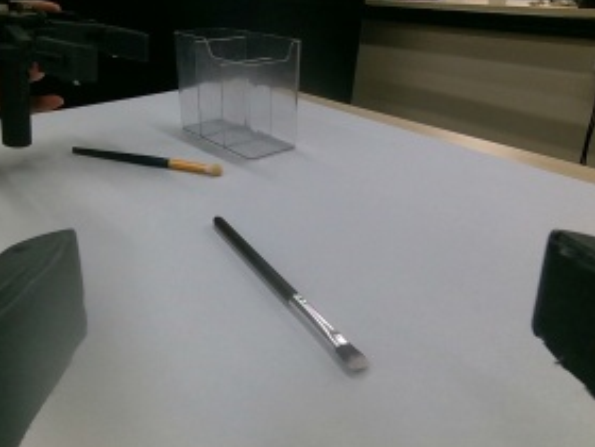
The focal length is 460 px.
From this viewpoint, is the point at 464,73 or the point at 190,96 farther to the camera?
the point at 464,73

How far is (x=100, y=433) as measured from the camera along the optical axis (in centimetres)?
16.9

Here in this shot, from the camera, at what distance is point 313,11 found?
3.933 feet

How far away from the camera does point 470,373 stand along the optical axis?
20.4 centimetres

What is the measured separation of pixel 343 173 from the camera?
0.40 metres

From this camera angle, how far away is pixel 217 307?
0.24 m

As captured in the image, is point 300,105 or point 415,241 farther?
point 300,105

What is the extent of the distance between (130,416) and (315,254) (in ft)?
0.47

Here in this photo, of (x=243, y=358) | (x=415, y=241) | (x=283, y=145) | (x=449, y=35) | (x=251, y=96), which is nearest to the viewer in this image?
(x=243, y=358)

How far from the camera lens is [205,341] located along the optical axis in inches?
8.46

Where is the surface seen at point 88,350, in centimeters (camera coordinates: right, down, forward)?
(-9.6, 5.8, 20.6)

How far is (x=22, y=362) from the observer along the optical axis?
0.214 feet

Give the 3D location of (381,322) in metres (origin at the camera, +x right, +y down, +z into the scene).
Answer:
(0.041, 0.049, 0.232)

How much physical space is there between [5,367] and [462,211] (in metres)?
0.32

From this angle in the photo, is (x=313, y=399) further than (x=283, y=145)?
No

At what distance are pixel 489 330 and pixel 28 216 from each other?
301 millimetres

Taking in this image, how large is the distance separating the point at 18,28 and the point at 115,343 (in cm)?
25.1

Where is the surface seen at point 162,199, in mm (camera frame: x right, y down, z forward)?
(-103, -19, 345)

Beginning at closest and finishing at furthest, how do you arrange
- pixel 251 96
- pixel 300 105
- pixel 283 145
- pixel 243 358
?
pixel 243 358
pixel 251 96
pixel 283 145
pixel 300 105

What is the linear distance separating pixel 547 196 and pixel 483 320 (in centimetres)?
17.8

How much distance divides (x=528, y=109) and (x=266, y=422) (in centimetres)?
151.8

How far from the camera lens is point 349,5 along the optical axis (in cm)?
129.6

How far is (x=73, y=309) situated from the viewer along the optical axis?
8.1 cm
